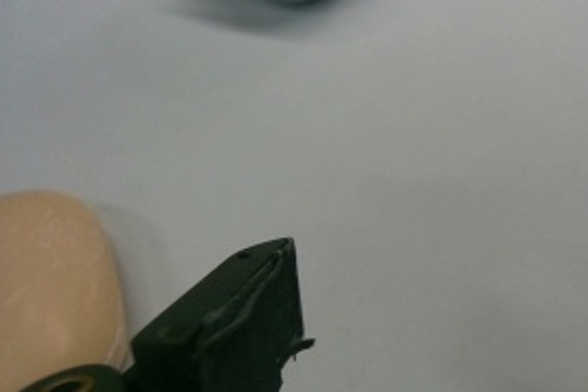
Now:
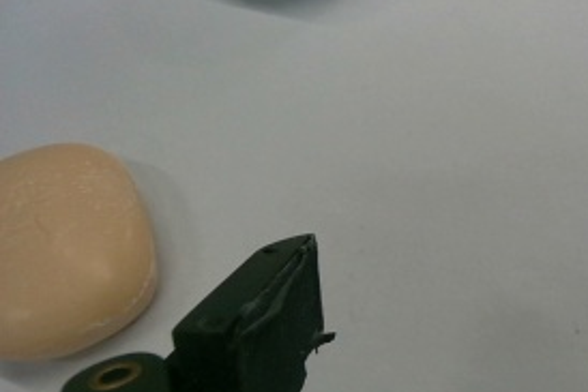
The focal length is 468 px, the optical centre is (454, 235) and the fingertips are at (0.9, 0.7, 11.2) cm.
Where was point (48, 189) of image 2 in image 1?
[0, 247]
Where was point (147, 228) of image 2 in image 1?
[114, 284]
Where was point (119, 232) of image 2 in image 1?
[79, 293]
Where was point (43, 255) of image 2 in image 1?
out of view
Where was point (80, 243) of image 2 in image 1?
[33, 309]
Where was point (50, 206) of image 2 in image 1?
[4, 267]
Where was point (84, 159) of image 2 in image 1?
[45, 209]
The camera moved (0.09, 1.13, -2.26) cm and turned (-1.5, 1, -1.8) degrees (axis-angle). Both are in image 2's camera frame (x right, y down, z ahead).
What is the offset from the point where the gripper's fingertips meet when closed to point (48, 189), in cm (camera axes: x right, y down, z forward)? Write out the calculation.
In image 1: (0, 247)
Lens distortion: small
Without the rotation = (0, 247) rotated by (1.5, -1, 1.8) degrees = (-16, 220)
Parallax in x = -16 - 48 = -64 px
Pixels from centre = -16 - 454 = -470 px
Depth = (focal length × move right - pixels from centre × move ahead) / parallax = (468 × 0.09 - (-470) × (-2.26)) / (-64) = (42.12 - 1062.2) / (-64) = -1020.08 / (-64) = 15.9 cm
Right of the camera = (x - centre x) × depth / focal length = (48 - 454) × 15.9 / 468 = -13.8 cm
Down from the camera = (y - centre y) × depth / focal length = (189 - 235) × 15.9 / 468 = -1.6 cm
From the fingertips = (right, down, depth) - fingertips = (-13.8, -1.6, 15.9) - (0.9, 0.7, 11.2) = (-14.7, -2.3, 4.7) cm
Would closing now pinch that exact spot? no
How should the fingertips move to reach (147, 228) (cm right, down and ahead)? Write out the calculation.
In image 1: (114, 284)
Lens distortion: small
Without the rotation = (114, 284) rotated by (1.5, -1, 1.8) degrees = (101, 261)
Parallax in x = 101 - 147 = -46 px
Pixels from centre = 101 - 454 = -353 px
Depth = (focal length × move right - pixels from centre × move ahead) / parallax = (468 × 0.09 - (-353) × (-2.26)) / (-46) = (42.12 - 797.78) / (-46) = -755.66 / (-46) = 16.4 cm
Right of the camera = (x - centre x) × depth / focal length = (147 - 454) × 16.4 / 468 = -10.8 cm
Down from the camera = (y - centre y) × depth / focal length = (228 - 235) × 16.4 / 468 = -0.2 cm
From the fingertips = (right, down, depth) - fingertips = (-10.8, -0.2, 16.4) - (0.9, 0.7, 11.2) = (-11.7, -0.9, 5.2) cm
Would closing now pinch that exact spot? no
